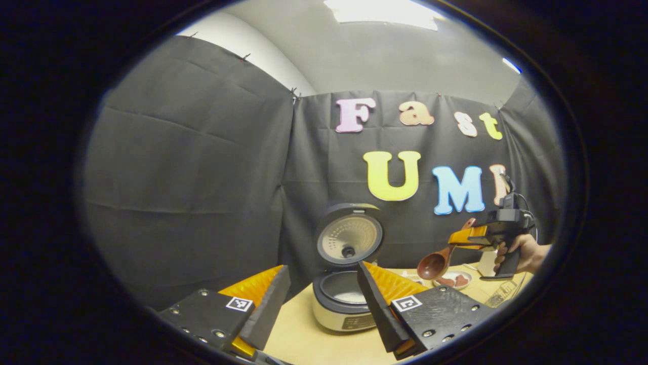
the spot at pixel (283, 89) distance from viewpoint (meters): 1.171
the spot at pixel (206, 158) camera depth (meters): 0.612
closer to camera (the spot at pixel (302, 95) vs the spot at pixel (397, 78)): spot at pixel (302, 95)
